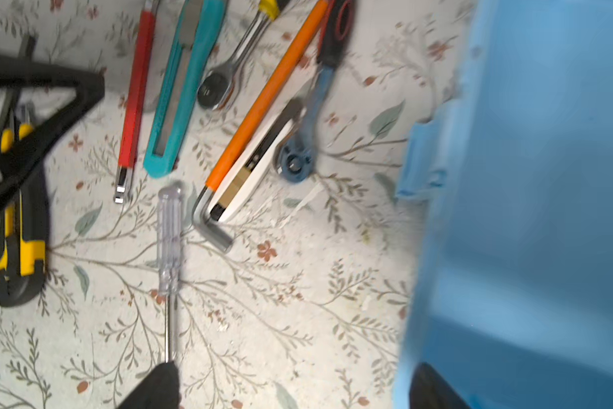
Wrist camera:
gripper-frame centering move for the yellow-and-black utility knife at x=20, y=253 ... Left: 21.5cm / down: 7.3cm
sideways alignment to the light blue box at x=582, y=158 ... Right: 18.2cm
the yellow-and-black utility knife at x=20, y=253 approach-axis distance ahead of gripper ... 15.7cm
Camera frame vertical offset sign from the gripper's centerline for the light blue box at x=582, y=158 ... Up
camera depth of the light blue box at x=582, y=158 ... 20.7cm
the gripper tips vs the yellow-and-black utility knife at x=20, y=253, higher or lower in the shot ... Lower
